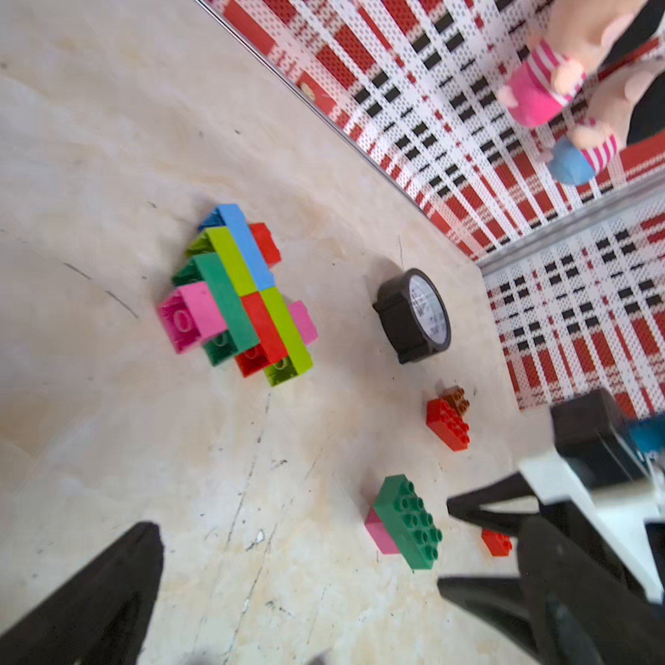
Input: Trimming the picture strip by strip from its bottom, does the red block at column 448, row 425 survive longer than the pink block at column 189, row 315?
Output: No
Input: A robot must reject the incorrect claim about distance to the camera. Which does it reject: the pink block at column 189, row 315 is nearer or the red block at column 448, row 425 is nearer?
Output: The red block is nearer
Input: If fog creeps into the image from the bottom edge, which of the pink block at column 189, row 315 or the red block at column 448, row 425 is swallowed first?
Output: The red block
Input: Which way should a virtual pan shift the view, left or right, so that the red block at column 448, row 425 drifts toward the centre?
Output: Right
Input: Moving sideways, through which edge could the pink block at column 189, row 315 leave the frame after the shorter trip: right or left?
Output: Left
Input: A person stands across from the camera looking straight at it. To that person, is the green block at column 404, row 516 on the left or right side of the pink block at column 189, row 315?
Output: Left
